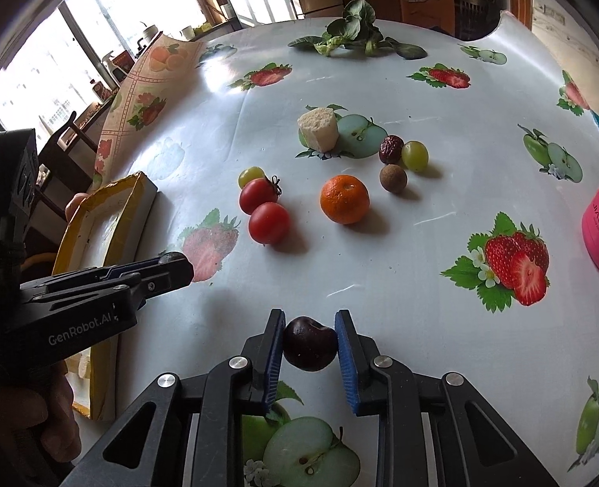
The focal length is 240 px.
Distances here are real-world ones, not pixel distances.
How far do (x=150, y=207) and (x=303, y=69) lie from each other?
278 mm

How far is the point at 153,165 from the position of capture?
12.10 inches

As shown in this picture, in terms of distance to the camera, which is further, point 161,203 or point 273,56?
point 273,56

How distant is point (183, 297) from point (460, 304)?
20.9cm

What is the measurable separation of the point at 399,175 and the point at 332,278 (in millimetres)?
90

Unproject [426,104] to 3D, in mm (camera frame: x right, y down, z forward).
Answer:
(139, -157, 211)

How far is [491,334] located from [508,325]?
0.01 m

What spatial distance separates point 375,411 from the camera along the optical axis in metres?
0.06

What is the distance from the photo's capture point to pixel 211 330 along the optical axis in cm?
16.4

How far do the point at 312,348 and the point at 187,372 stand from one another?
0.12m

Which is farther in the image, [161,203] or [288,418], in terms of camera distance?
[161,203]

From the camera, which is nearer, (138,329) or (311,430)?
(311,430)

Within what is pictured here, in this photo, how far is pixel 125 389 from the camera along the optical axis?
15.3 cm

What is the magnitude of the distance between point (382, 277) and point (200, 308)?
0.454ft

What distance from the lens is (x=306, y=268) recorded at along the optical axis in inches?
6.61

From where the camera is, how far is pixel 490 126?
17.6 cm

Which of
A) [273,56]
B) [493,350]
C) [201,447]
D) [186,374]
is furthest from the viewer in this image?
[273,56]

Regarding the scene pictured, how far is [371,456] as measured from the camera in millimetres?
90

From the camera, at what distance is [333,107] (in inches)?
9.26

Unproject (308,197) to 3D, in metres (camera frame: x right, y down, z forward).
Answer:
(0.008, -0.038, 0.200)

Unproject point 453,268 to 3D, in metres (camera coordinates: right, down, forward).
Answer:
(0.099, 0.015, 0.133)

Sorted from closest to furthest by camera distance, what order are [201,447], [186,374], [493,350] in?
1. [201,447]
2. [493,350]
3. [186,374]

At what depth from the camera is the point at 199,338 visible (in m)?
0.16
